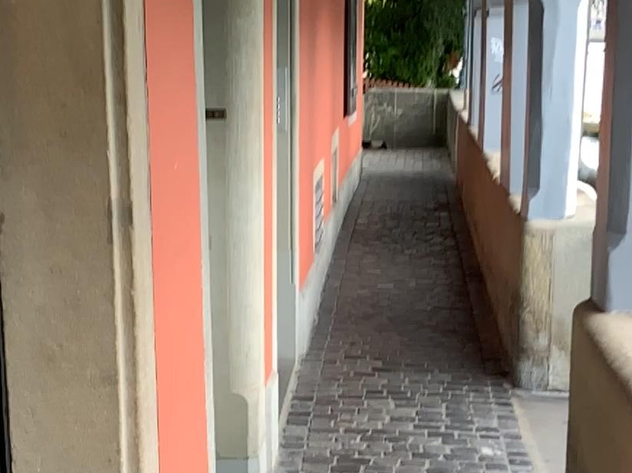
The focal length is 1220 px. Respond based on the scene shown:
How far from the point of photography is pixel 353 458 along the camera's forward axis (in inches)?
177

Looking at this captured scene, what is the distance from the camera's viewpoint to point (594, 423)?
3197 millimetres

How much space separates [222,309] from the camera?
3535 millimetres

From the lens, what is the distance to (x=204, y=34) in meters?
3.17

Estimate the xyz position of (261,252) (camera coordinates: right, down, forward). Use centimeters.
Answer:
(-19, 5, 418)

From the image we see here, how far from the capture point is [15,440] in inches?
77.2

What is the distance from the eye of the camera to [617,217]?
3448 millimetres

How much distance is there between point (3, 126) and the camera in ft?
6.15

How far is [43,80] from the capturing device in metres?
1.86

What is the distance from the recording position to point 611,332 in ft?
10.7

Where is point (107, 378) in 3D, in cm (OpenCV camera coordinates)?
(-33, 23, 193)
